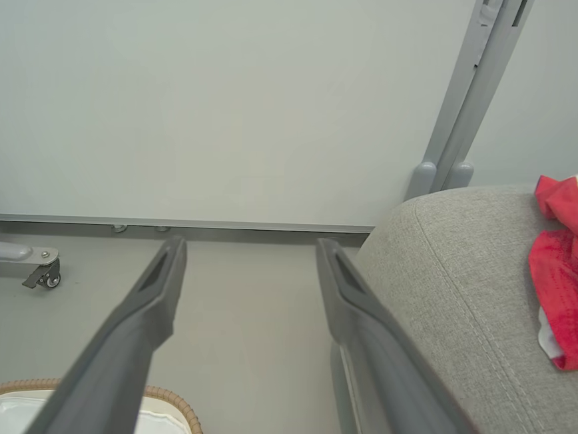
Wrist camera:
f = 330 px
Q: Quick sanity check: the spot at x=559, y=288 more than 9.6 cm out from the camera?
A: yes
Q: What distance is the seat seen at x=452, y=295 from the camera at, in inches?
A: 11.2
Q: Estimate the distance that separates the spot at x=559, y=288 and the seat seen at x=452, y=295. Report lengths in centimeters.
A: 6.8
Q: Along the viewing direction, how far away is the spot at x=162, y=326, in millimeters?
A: 82
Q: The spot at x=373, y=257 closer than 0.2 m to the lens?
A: no
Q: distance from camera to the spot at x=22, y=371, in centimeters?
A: 48.2
